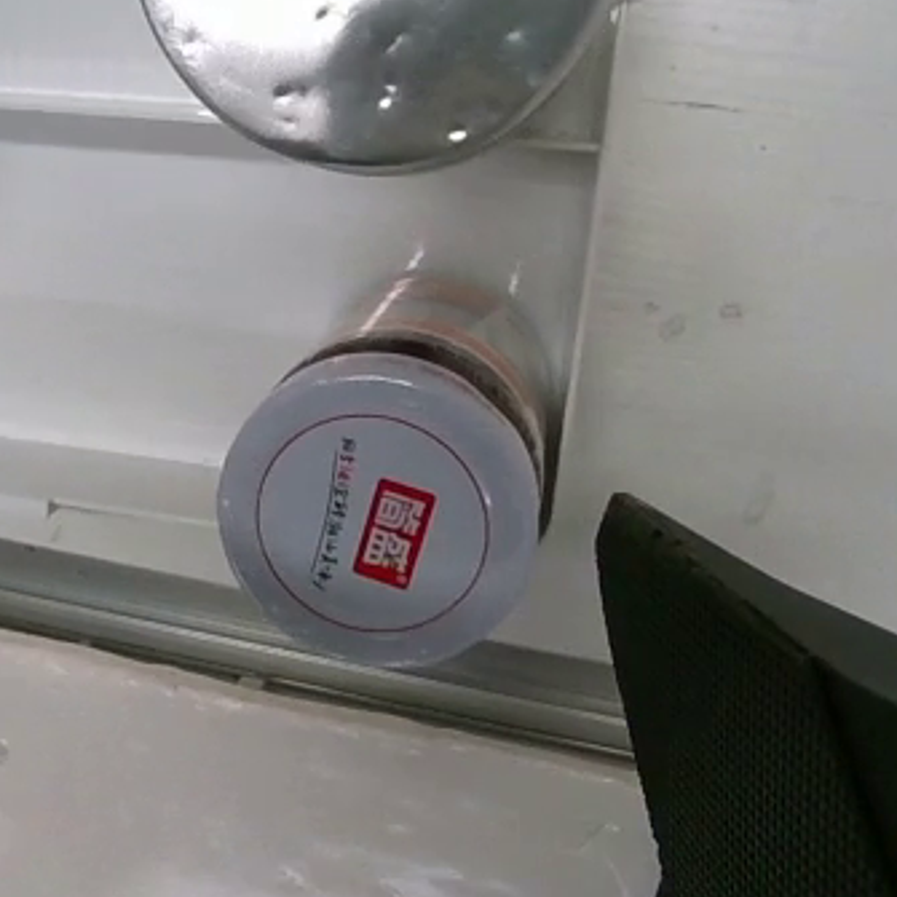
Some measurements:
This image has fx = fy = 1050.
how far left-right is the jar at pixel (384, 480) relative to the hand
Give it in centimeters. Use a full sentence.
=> Seen from the wrist camera, the jar at pixel (384, 480) is offset from the fingertips by 1.7 cm right.
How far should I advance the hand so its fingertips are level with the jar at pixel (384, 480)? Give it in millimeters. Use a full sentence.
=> The forward distance from the fingertips along the approach axis to the jar at pixel (384, 480) is 29 mm.
